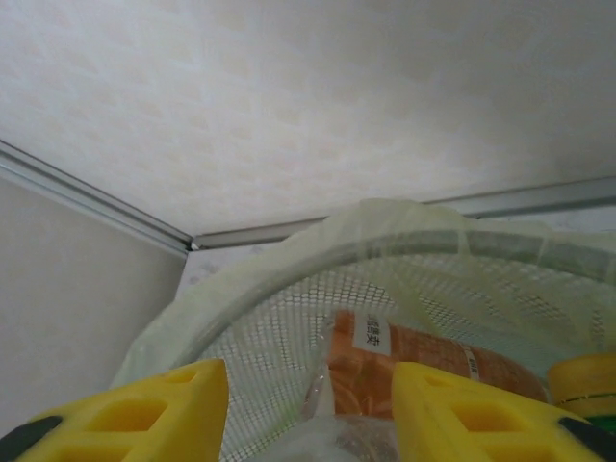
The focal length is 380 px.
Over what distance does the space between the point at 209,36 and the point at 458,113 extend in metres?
0.211

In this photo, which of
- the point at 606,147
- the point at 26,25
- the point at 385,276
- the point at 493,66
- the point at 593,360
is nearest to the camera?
the point at 593,360

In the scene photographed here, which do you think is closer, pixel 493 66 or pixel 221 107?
pixel 493 66

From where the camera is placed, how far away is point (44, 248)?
23.09 inches

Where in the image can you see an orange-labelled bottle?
(433, 351)

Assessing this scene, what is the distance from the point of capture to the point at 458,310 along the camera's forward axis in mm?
143

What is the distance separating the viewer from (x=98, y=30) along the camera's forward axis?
299 mm

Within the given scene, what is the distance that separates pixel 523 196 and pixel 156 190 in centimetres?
49.7

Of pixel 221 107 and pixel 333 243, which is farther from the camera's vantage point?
pixel 221 107

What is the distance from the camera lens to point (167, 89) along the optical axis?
0.354 m

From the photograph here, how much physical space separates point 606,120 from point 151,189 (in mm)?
558

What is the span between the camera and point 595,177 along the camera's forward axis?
367 millimetres

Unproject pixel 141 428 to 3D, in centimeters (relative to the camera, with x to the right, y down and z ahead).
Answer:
(-3.2, 3.7, 7.2)

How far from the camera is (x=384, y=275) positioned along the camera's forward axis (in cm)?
13.8

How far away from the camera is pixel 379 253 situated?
13.1cm

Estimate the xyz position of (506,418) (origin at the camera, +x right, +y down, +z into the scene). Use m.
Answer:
(0.036, 0.033, 0.068)

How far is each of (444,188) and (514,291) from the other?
1.103 feet

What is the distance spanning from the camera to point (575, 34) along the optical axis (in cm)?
23.8
